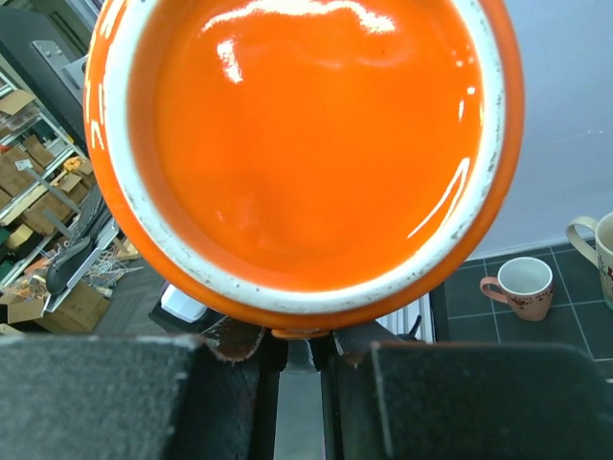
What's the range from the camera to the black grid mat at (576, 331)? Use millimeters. 534 mm, roughly.
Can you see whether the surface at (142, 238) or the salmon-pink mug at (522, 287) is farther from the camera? The salmon-pink mug at (522, 287), I'd say.
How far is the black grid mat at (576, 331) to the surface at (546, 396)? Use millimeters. They're about 635 mm apart.
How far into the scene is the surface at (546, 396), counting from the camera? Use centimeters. Estimated at 3.2 cm.
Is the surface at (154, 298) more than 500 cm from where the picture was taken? No.
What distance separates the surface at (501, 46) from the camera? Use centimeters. The depth is 7.2 cm.
